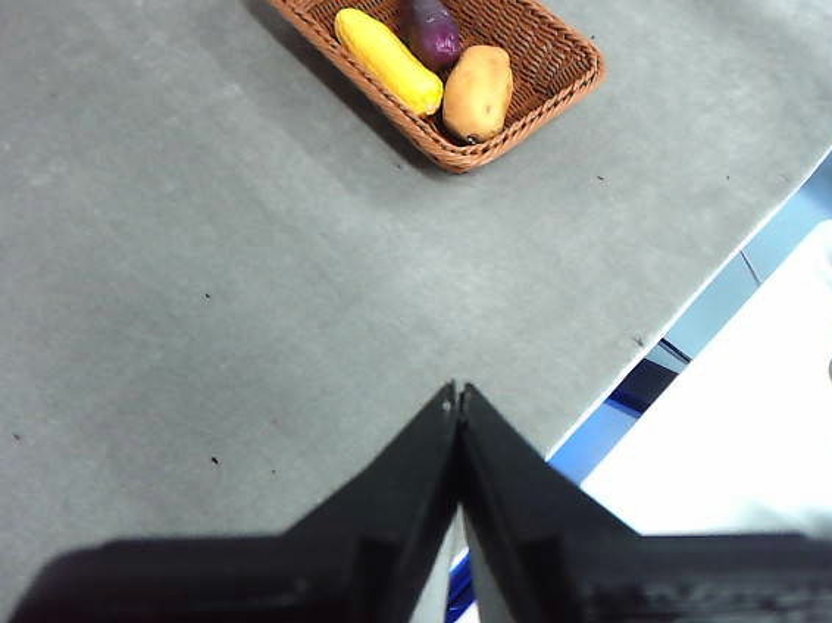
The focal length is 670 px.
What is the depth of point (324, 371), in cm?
47.3
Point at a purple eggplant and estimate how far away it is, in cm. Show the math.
Pixel: (432, 31)
Opposite edges: (406, 34), (446, 8)
Apparent size = √((446 − 406)² + (34 − 8)²) = 48 px
Actual size ≈ 4.3 cm
Distance from the camera = focal length × actual size / apparent size = 670 × 4.3 / 48 = 60.0 cm
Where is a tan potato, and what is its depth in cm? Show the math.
Pixel: (478, 93)
Opposite edges: (446, 88), (510, 99)
Apparent size = √((510 − 446)² + (99 − 88)²) = 65 px
Actual size ≈ 5.6 cm
Distance from the camera = focal length × actual size / apparent size = 670 × 5.6 / 65 = 57.7 cm
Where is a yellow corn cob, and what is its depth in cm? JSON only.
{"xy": [366, 35], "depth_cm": 58.2}
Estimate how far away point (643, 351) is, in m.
0.516
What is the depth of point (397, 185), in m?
0.563
